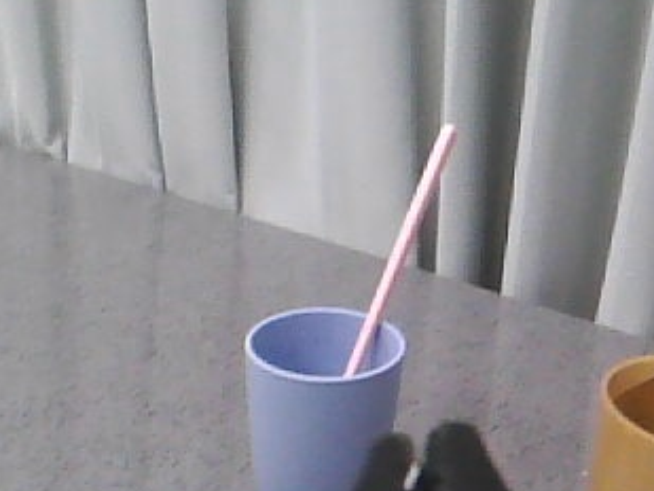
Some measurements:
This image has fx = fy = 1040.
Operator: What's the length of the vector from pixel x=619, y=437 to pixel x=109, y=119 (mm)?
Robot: 752 mm.
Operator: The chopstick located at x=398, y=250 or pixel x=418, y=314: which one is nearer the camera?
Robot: The chopstick located at x=398, y=250.
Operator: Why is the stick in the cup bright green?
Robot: It's pink, not green
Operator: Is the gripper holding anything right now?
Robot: No, nothing visible
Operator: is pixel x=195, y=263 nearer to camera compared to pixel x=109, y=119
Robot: Yes.
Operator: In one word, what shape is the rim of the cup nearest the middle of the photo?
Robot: Round
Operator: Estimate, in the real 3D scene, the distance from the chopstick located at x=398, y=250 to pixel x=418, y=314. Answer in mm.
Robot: 263 mm.
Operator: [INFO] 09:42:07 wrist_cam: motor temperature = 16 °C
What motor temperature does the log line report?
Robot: The log reports a motor temperature of 16 °C.
